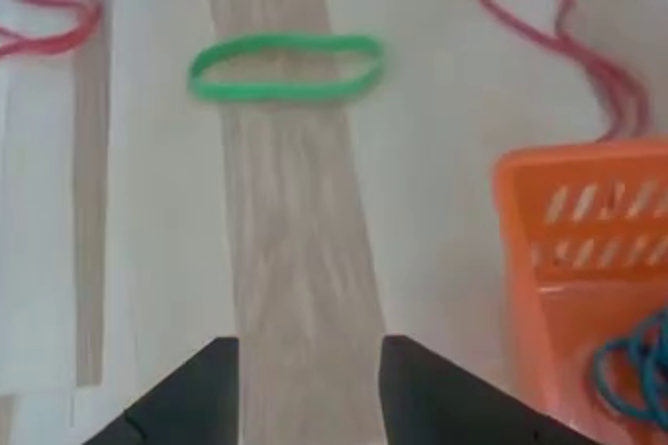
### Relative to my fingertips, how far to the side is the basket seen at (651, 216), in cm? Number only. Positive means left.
-9.6

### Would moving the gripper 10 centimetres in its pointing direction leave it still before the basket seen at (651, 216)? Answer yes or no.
No.

